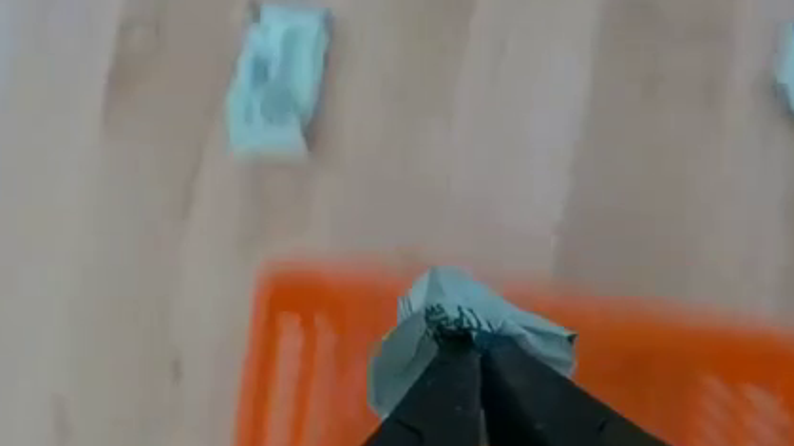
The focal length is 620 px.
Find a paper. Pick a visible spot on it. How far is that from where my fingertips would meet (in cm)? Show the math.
Where the fingertips would meet: pixel (474, 356), depth ≈ 11.0 cm
Paper: pixel (280, 71), depth ≈ 23.1 cm
Ahead = object depth − fingertip depth = 23.1 − 11.0 = 12.1 cm
Right of the fingertips ≈ -6.2 cm
Down from the fingertips ≈ -8.6 cm
Total distance = √(ahead² + right² + down²) = √(12.1² + (-6.2)² + (-8.6)²) = 16.1 cm
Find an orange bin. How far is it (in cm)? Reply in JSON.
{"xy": [713, 378], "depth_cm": 19.4}
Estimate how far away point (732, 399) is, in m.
0.19
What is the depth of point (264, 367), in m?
0.17
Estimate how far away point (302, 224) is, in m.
0.23
